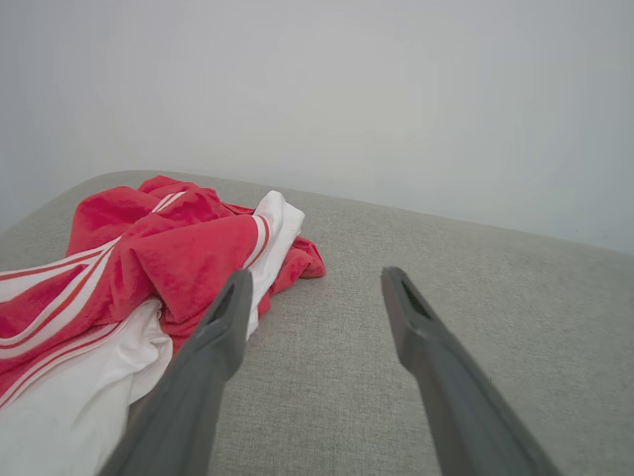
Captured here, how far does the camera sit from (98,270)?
0.631ft

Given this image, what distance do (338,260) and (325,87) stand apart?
0.293m

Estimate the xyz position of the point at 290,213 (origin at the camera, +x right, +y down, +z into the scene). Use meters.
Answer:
(-0.023, -0.021, 0.283)

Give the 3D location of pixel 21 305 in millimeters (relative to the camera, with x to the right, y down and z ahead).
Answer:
(-174, 40, 188)

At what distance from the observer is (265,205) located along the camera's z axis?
0.268 metres

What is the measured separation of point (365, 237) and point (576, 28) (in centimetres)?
43.9

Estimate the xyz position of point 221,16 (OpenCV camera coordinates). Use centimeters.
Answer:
(-13.0, -30.2, 43.0)

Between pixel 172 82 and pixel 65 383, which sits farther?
pixel 172 82

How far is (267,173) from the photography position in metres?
0.552

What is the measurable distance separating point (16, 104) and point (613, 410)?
2.692ft

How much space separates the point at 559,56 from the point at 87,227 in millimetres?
621

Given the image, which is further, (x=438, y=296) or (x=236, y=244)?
(x=438, y=296)

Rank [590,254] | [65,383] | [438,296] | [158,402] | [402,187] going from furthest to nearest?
[402,187] > [590,254] > [438,296] > [65,383] > [158,402]

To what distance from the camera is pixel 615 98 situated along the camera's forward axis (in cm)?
48.2

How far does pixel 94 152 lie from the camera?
544 millimetres

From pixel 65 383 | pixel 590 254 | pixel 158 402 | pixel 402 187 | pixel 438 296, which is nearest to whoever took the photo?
pixel 158 402

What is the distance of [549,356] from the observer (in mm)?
252

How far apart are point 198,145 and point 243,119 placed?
89 millimetres

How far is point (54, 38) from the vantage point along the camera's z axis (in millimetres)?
450

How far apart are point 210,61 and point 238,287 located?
473 mm

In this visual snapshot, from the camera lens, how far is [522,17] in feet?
1.400

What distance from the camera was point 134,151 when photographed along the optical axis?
0.542 metres

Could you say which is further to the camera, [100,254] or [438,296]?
[438,296]
